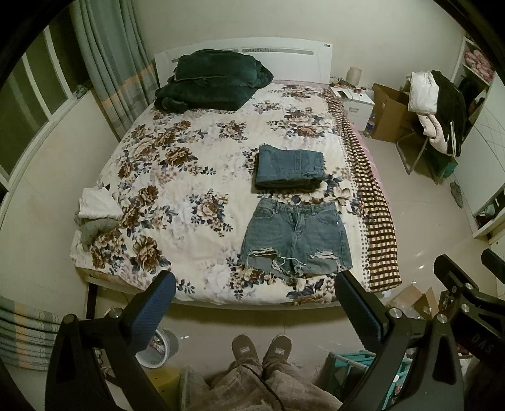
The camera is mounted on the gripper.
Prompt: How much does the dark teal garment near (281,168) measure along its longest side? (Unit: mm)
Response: around 290 mm

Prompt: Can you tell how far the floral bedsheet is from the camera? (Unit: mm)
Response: around 919 mm

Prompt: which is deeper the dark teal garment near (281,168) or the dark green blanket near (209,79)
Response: the dark green blanket

